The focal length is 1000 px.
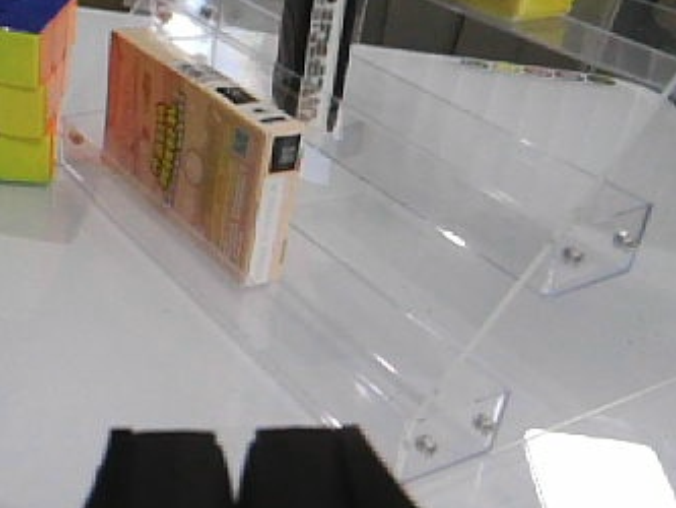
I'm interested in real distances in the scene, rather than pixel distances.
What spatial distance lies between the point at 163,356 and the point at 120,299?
1.93 inches

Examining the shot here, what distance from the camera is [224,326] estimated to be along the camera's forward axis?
1.525 ft

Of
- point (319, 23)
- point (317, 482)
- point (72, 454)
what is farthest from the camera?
point (319, 23)

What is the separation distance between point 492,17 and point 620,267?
0.129 meters

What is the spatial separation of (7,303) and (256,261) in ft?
0.395

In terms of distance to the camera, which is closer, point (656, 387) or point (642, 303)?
point (656, 387)

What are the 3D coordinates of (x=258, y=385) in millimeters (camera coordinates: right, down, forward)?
(-34, 57, 432)

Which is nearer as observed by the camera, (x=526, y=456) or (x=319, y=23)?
(x=526, y=456)

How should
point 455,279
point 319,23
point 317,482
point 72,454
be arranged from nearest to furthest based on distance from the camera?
point 317,482, point 72,454, point 319,23, point 455,279

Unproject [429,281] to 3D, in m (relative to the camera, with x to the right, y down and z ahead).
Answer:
(0.048, 0.014, 0.538)

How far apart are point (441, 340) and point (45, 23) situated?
26.4 cm

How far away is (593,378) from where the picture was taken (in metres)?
0.485

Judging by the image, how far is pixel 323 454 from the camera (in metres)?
0.105

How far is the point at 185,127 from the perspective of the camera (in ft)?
1.645

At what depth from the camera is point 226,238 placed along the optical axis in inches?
19.32

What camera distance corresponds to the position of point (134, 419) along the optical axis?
39.5 cm

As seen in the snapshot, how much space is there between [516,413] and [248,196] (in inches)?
6.07

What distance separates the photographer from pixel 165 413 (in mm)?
403

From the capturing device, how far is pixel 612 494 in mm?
412

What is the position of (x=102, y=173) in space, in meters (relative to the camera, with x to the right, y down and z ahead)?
(-0.134, -0.046, 0.558)

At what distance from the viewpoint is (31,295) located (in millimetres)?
458

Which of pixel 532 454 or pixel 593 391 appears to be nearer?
pixel 532 454

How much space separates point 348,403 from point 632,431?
0.405 feet
